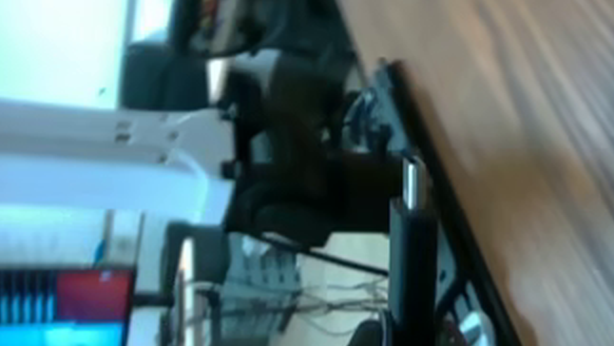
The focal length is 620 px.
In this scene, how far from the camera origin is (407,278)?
93 millimetres

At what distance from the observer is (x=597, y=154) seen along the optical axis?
311mm

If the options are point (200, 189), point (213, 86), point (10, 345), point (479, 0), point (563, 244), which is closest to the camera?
point (563, 244)

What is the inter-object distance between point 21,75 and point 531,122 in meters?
2.80

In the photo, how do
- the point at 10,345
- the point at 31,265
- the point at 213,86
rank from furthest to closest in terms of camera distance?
the point at 213,86
the point at 10,345
the point at 31,265

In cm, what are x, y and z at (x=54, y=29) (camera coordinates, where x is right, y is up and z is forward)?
(-102.5, 59.9, 270.2)

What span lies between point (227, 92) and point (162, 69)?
39.3 cm

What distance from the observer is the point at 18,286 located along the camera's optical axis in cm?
159.7

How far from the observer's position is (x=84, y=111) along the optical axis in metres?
0.41

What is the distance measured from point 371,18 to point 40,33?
239.8 centimetres

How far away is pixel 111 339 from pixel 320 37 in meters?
1.15

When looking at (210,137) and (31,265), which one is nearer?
(210,137)

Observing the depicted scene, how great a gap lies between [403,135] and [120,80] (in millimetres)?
2388

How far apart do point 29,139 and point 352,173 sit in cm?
20.4

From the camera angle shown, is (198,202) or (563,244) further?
(198,202)

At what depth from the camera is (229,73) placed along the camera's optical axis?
2.37 m

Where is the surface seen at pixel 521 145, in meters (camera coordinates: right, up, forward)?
(0.137, 0.017, 0.379)

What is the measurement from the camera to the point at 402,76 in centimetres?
55.8

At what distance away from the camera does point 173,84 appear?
2.64 meters

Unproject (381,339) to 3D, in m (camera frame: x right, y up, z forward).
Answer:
(0.010, -0.023, 0.086)

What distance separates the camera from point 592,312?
0.31 metres

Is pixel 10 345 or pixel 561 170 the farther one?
pixel 10 345

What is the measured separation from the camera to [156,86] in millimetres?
2649
